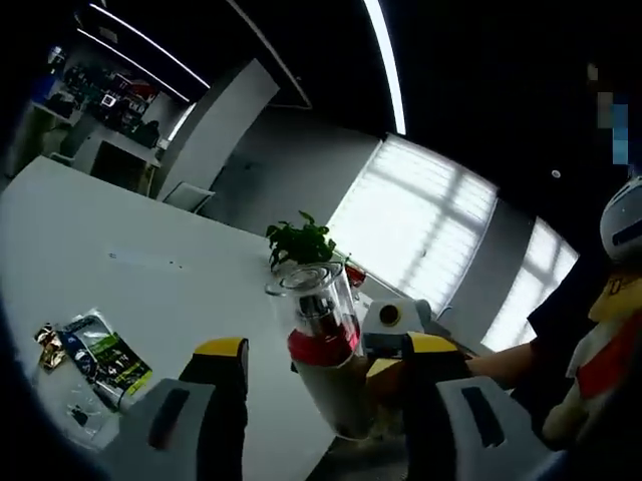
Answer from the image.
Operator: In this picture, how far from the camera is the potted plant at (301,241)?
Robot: About 101 centimetres.
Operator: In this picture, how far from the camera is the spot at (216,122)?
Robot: About 221 centimetres.
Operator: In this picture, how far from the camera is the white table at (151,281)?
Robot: About 38 centimetres.
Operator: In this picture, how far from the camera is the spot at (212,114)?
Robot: About 209 centimetres.
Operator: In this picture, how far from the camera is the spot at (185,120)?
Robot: About 218 centimetres.
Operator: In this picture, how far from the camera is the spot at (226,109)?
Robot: About 220 centimetres.
